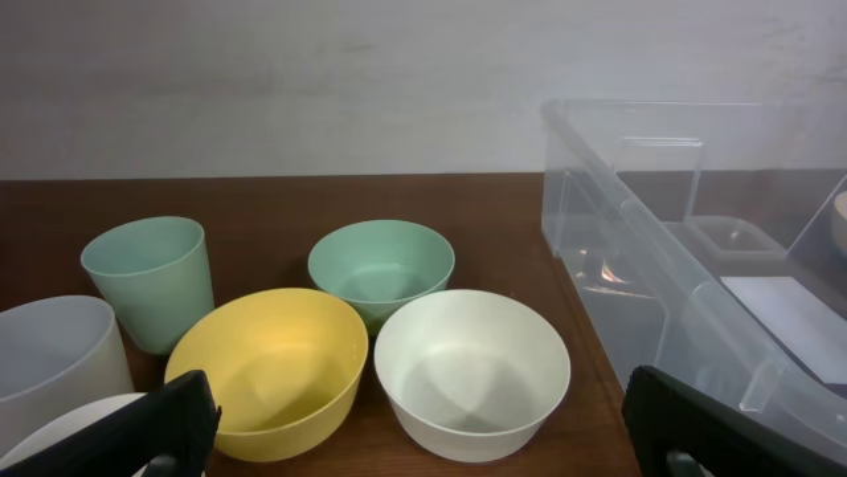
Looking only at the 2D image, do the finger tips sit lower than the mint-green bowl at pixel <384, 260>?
Yes
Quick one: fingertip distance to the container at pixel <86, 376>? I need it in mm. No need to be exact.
Approx. 228 mm
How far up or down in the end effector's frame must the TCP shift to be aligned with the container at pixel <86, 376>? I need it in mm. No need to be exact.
95 mm down
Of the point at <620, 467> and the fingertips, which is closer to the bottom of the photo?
The point at <620, 467>
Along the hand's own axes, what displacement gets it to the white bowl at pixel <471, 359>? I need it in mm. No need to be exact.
35 mm right; 148 mm down; 176 mm forward
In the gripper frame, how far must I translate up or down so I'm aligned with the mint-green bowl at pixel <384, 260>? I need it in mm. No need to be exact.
129 mm down
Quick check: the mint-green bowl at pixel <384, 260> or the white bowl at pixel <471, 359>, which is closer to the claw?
The white bowl
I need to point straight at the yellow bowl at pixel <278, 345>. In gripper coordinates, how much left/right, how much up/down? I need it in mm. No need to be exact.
109 mm left; 141 mm down
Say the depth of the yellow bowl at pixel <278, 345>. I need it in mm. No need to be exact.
Approx. 322 mm
